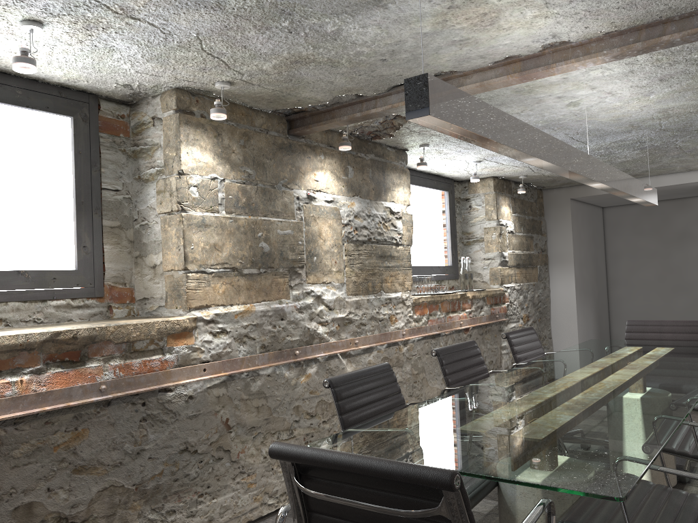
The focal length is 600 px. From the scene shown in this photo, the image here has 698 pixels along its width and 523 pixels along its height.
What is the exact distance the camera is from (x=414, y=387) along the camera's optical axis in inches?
172

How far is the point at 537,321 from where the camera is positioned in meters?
6.45

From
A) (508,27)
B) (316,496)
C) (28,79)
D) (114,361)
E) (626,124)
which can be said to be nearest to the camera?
(316,496)

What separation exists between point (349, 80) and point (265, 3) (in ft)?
2.79

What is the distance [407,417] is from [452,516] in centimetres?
98

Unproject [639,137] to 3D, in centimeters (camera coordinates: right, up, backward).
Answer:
(210, 89, -437)

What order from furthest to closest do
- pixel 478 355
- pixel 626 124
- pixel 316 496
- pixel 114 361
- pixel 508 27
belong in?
pixel 626 124 → pixel 478 355 → pixel 114 361 → pixel 508 27 → pixel 316 496

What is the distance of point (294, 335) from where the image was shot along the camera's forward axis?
3.36 meters

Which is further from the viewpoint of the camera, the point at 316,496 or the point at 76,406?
the point at 76,406

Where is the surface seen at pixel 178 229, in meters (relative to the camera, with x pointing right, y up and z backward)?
(-0.79, 0.15, -2.81)

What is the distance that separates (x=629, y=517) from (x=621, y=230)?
6.49 metres

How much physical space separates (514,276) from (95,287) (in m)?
4.25

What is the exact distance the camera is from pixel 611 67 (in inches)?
112

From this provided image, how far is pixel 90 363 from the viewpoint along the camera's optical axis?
2392 millimetres

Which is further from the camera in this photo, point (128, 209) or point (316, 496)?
point (128, 209)

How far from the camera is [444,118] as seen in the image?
1.65 m

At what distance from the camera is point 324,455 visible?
4.28ft

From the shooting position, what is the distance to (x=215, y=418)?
2.88 m

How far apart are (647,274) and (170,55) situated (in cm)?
675

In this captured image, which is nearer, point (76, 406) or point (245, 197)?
point (76, 406)

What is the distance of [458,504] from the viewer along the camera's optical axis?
116 cm

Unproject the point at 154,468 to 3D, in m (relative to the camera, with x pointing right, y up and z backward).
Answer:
(-0.84, -0.89, -2.61)

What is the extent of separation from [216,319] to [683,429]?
7.26 feet
